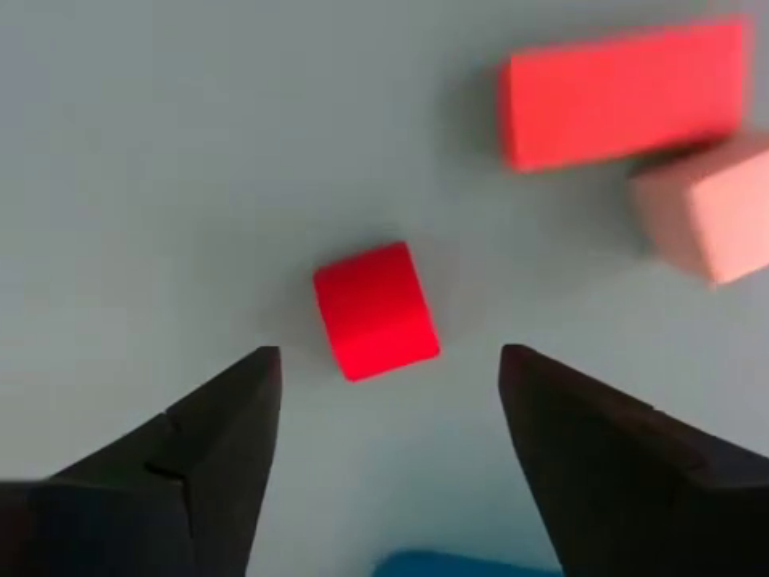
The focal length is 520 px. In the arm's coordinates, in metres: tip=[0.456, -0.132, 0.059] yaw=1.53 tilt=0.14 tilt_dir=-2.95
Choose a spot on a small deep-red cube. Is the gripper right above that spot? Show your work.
Small deep-red cube: at (377, 313)
Going straight down, the gripper lands at: (397, 320)
Gap right in the image ≈ -0.006 m
Gap up in the image ≈ 0.003 m
Image right, in the arm's axes = (cos(yaw), sin(yaw)) = (cos(1.53), sin(1.53)) = (0.041, 0.999)
Image up, in the arm's axes = (-sin(yaw), cos(yaw)) = (-0.999, 0.041)
Move = gap right * image right + gap up * image up = -0.006 * (0.041, 0.999) + 0.003 * (-0.999, 0.041) = (-0.003, -0.006) m
New position = tip + move = (0.456, -0.132) + (-0.003, -0.006) = (0.453, -0.138) m
Distance to move = sqrt((-0.003)^2 + (-0.006)^2) = 0.007 m
Lined up (within 0.02 m)? 0.007 < 0.02, so yes
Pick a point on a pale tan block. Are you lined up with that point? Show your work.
Pale tan block: at (737, 202)
Going straight down, the gripper lands at: (397, 320)
Gap right in the image ≈ 0.084 m
Gap up in the image ≈ 0.035 m
Image right, in the arm's axes = (cos(yaw), sin(yaw)) = (cos(1.53), sin(1.53)) = (0.041, 0.999)
Image up, in the arm's axes = (-sin(yaw), cos(yaw)) = (-0.999, 0.041)
Move = gap right * image right + gap up * image up = 0.084 * (0.041, 0.999) + 0.035 * (-0.999, 0.041) = (-0.032, 0.085) m
New position = tip + move = (0.456, -0.132) + (-0.032, 0.085) = (0.424, -0.047) m
Distance to move = sqrt((-0.032)^2 + 0.085^2) = 0.091 m
Lined up (within 0.02 m)? 0.091 >= 0.02, so no
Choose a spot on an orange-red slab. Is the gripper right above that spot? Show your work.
Orange-red slab: at (627, 92)
Going straight down, the gripper lands at: (397, 320)
Gap right in the image ≈ 0.059 m
Gap up in the image ≈ 0.063 m
Image right, in the arm's axes = (cos(yaw), sin(yaw)) = (cos(1.53), sin(1.53)) = (0.041, 0.999)
Image up, in the arm's axes = (-sin(yaw), cos(yaw)) = (-0.999, 0.041)
Move = gap right * image right + gap up * image up = 0.059 * (0.041, 0.999) + 0.063 * (-0.999, 0.041) = (-0.061, 0.062) m
New position = tip + move = (0.456, -0.132) + (-0.061, 0.062) = (0.395, -0.070) m
Distance to move = sqrt((-0.061)^2 + 0.062^2) = 0.087 m
Lined up (within 0.02 m)? 0.087 >= 0.02, so no
